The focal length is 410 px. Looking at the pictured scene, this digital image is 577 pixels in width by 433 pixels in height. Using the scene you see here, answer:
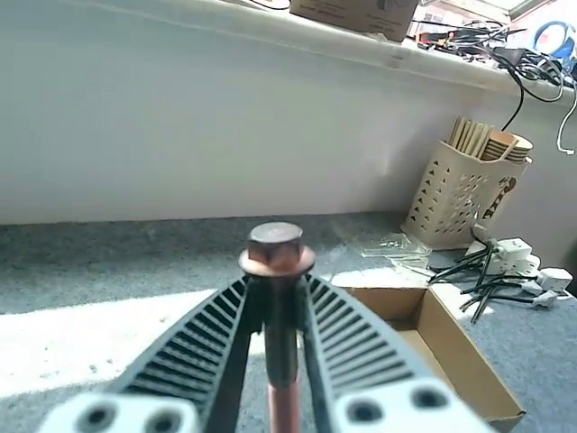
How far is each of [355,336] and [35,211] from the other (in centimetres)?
46.6

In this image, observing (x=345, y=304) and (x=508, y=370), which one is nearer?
(x=345, y=304)

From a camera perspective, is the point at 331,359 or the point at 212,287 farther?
the point at 212,287

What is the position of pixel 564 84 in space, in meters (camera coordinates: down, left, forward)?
(-0.241, -0.507, 0.744)

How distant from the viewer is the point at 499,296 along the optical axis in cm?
56.6

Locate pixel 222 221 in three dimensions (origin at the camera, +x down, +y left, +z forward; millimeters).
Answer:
(7, 91, 557)

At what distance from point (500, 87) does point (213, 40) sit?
1.544 ft

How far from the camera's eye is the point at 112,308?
37.8cm

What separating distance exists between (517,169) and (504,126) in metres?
0.132

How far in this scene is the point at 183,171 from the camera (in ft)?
1.657

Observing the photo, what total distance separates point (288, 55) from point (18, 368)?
40.8cm

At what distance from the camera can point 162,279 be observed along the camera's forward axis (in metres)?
0.430

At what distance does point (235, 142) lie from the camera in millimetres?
515

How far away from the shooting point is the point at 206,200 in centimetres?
54.2

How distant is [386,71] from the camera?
1.821 feet

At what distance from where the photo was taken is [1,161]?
412 mm

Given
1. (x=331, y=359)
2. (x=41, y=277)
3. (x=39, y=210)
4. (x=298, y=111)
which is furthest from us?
(x=298, y=111)

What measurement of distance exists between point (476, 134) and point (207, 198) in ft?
1.366

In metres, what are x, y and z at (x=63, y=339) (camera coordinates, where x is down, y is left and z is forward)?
(0.102, 0.186, 0.338)

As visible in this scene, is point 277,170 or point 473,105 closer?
point 277,170

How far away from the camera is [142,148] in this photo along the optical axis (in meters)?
0.469

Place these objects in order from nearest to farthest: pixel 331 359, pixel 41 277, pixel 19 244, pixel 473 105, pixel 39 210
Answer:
pixel 331 359 < pixel 41 277 < pixel 19 244 < pixel 39 210 < pixel 473 105
